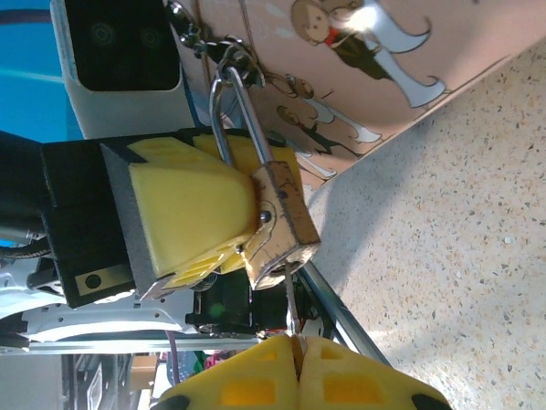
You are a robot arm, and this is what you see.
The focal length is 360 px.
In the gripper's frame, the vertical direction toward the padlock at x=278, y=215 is up.
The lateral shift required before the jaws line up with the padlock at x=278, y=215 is 5 mm left.
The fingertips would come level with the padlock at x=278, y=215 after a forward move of 13 mm.
